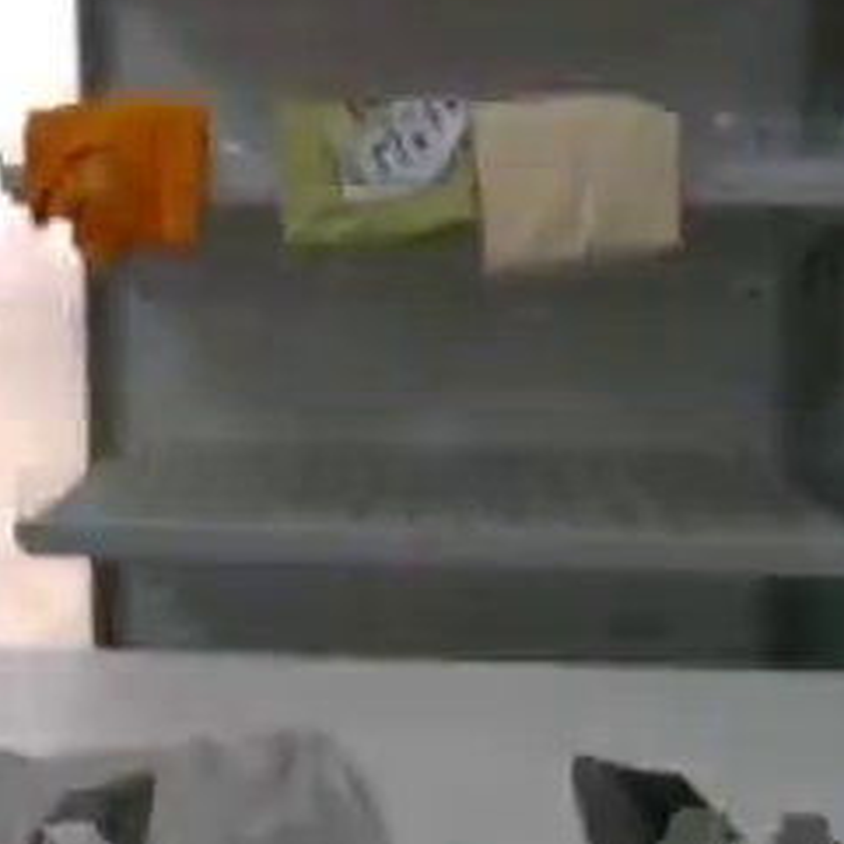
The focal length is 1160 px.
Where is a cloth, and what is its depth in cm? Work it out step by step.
Pixel: (576, 148)
Opposite edges: (482, 188), (677, 171)
Apparent span = √((677 − 482)² + (188 − 171)²) = 196 px
Physical span ≈ 18.5 cm
Depth = focal length × physical span ÷ apparent span = 1160 × 18.5 ÷ 196 = 109.5 cm
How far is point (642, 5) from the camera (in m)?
1.425
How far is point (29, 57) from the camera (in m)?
1.683
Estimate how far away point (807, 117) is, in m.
1.422
